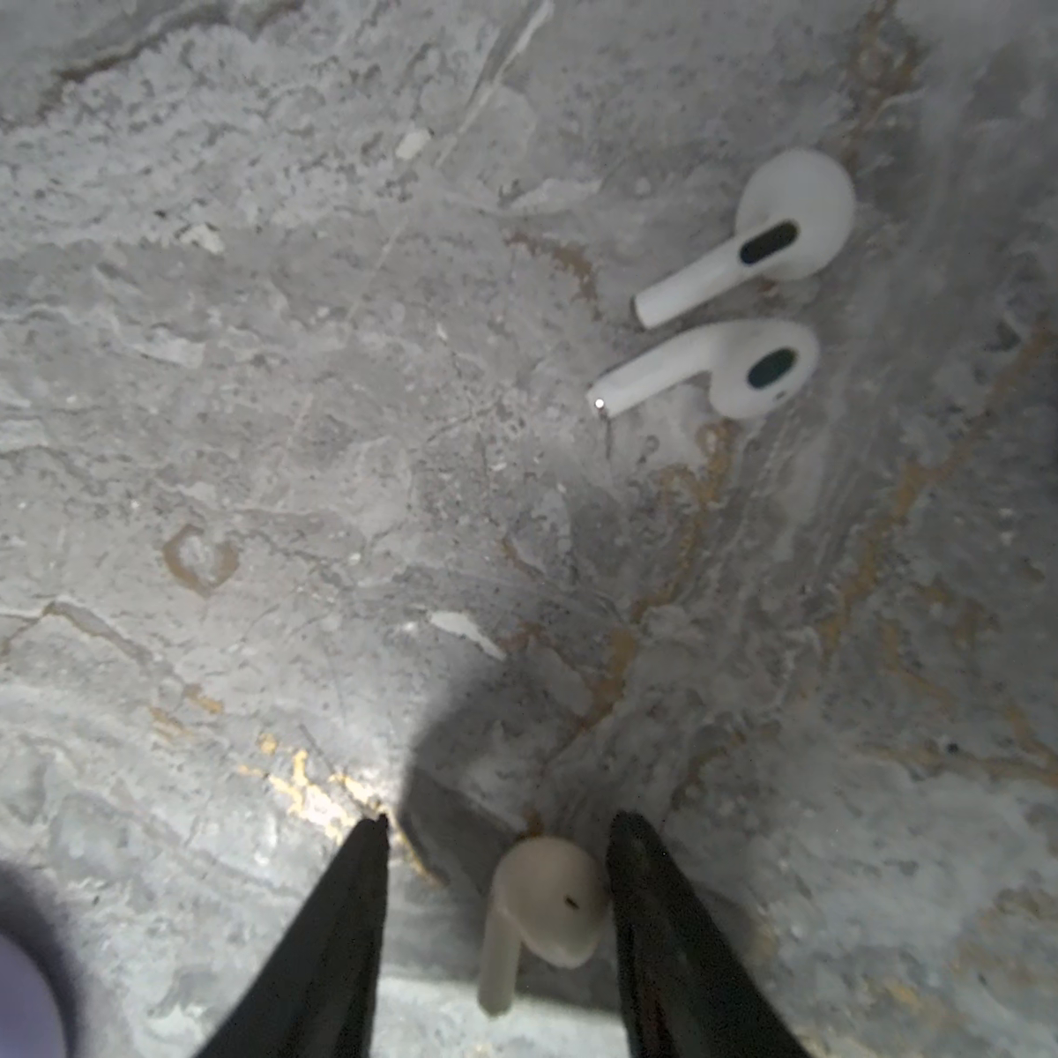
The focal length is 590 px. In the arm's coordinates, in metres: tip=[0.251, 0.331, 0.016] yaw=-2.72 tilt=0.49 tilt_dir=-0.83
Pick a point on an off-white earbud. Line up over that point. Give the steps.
Off-white earbud: at (756, 354)
Spot straight below the gripper: (501, 825)
Offset right in the picture ≈ 0.038 m
Offset up in the picture ≈ 0.071 m
Picture right, in the arm's axes = (cos(yaw), sin(yaw)) = (cos(-2.72), sin(-2.72)) = (-0.912, -0.409)
Picture up, in the arm's axes = (-sin(yaw), cos(yaw)) = (0.409, -0.912)
Move = offset right · picture right + offset up · picture up = 0.038 · (-0.912, -0.409) + 0.071 · (0.409, -0.912) = (-0.006, -0.080) m
Goal = tip + move = (0.251, 0.331) + (-0.006, -0.080) = (0.245, 0.251) m
Distance to move = √((-0.006)² + (-0.080)²) = 0.080 m
Lined up before the move (within 0.02 m)? 0.080 ≥ 0.02, so no
